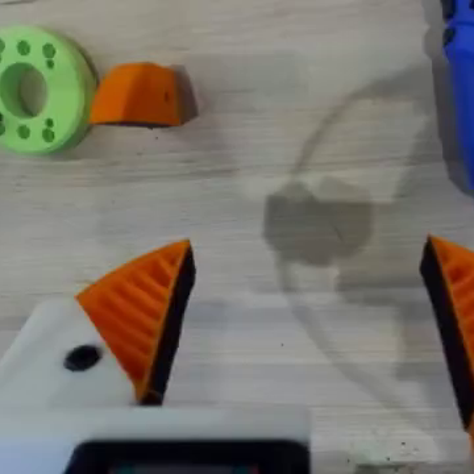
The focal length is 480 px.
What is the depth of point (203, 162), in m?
0.352
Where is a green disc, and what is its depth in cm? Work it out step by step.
Location: (21, 50)
Edge pixels: (19, 152), (42, 29)
Apparent span = √((42 − 19)² + (152 − 29)²) = 125 px
Actual span ≈ 8.7 cm
Distance = focal length × actual span ÷ apparent span = 480 × 8.7 ÷ 125 = 33.4 cm
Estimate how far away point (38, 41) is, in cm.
33.1
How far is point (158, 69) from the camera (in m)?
0.312
